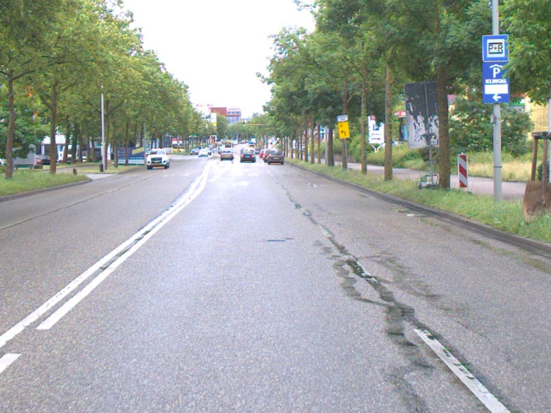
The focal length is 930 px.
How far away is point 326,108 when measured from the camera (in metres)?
61.8

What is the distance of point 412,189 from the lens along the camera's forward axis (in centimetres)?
3001

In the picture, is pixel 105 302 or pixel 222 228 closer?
pixel 105 302

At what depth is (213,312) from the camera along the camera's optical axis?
29.3ft

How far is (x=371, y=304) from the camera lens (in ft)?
31.3

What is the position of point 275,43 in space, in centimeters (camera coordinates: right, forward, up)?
(-1, 5383, 905)

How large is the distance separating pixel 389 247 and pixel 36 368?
362 inches

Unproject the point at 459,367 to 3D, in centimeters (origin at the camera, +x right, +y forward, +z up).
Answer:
(131, 674, -109)

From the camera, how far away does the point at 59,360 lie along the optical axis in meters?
6.78

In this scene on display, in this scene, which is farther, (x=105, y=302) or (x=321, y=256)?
(x=321, y=256)

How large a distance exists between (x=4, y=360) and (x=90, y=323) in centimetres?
148

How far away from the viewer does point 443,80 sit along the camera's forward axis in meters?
27.2

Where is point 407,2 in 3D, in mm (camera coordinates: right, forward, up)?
(3504, 24575, 5184)

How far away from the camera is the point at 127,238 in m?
16.3

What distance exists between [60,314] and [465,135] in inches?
1898

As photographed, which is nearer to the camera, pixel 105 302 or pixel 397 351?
pixel 397 351

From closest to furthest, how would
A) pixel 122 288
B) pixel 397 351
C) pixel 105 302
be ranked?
pixel 397 351, pixel 105 302, pixel 122 288

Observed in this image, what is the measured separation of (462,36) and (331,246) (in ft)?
32.9

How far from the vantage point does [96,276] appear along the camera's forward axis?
1139 cm

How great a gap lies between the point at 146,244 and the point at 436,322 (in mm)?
7496

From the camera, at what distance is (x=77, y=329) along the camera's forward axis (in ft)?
26.6

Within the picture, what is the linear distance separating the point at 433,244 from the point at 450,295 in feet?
17.6

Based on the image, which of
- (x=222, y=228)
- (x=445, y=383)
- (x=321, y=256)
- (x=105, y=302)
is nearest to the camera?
(x=445, y=383)
